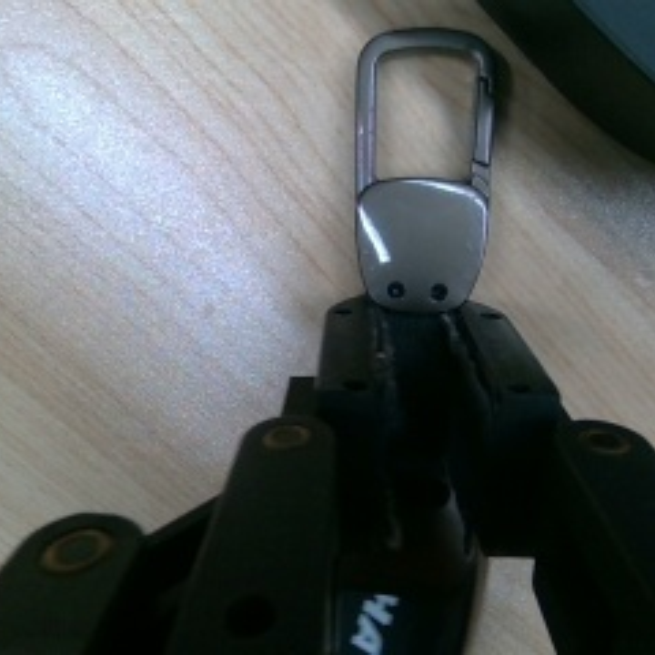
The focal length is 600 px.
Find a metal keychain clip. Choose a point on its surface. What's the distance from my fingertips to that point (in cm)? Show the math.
Where the fingertips would meet: at (409, 361), depth ≈ 11.2 cm
Metal keychain clip: at (421, 214), depth ≈ 8.1 cm
Ahead = object depth - fingertip depth = 8.1 - 11.2 = -3.1 cm
Right of the fingertips ≈ -0.1 cm
Down from the fingertips ≈ -2.2 cm
Straight-line distance = √(ahead² + right² + down²) = √((-3.1)² + (-0.1)² + (-2.2)²) = 3.8 cm
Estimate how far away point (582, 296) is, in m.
0.104
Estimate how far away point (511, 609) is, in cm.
12.4
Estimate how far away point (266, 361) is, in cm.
10.8
